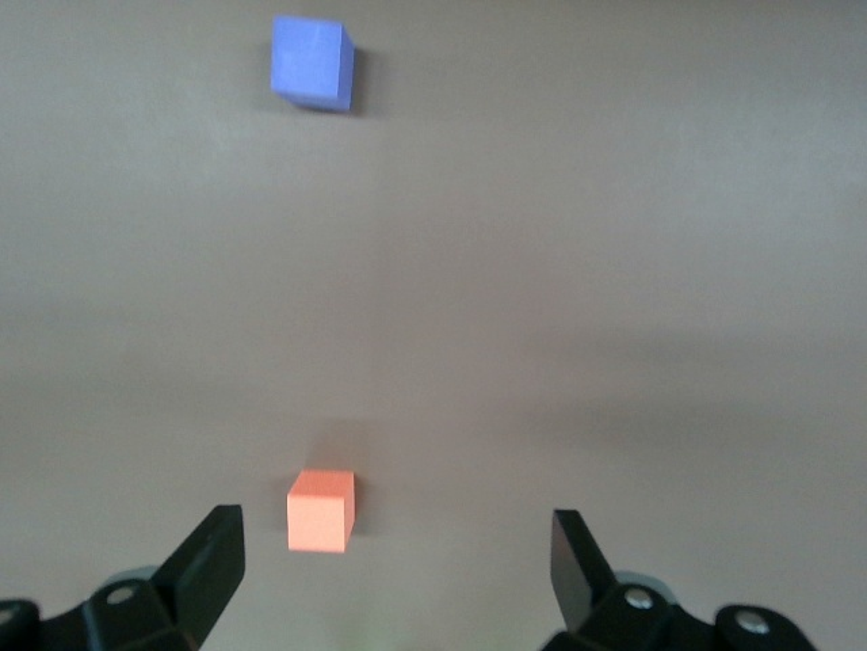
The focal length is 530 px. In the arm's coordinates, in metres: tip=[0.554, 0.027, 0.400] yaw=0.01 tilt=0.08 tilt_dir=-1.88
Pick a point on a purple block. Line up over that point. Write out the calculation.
Purple block: at (312, 63)
Where the gripper would land: (432, 311)
Gap right in the picture ≈ -0.101 m
Gap up in the picture ≈ 0.230 m
Picture right, in the arm's axes = (cos(yaw), sin(yaw)) = (cos(0.01), sin(0.01)) = (1.000, 0.010)
Picture up, in the arm's axes = (-sin(yaw), cos(yaw)) = (-0.010, 1.000)
Move = gap right · picture right + gap up · picture up = -0.101 · (1.000, 0.010) + 0.230 · (-0.010, 1.000) = (-0.103, 0.229) m
New position = tip + move = (0.554, 0.027) + (-0.103, 0.229) = (0.451, 0.256) m
Distance to move = √((-0.103)² + 0.229²) = 0.251 m
Already lined up (within 0.02 m)? 0.251 ≥ 0.02, so no
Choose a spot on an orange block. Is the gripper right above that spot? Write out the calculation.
Orange block: at (323, 511)
Where the gripper would land: (432, 311)
Gap right in the picture ≈ -0.117 m
Gap up in the picture ≈ -0.207 m
Picture right, in the arm's axes = (cos(yaw), sin(yaw)) = (cos(0.01), sin(0.01)) = (1.000, 0.010)
Picture up, in the arm's axes = (-sin(yaw), cos(yaw)) = (-0.010, 1.000)
Move = gap right · picture right + gap up · picture up = -0.117 · (1.000, 0.010) + (-0.207) · (-0.010, 1.000) = (-0.115, -0.208) m
New position = tip + move = (0.554, 0.027) + (-0.115, -0.208) = (0.439, -0.181) m
Distance to move = √((-0.115)² + (-0.208)²) = 0.238 m
Lined up (within 0.02 m)? 0.238 ≥ 0.02, so no
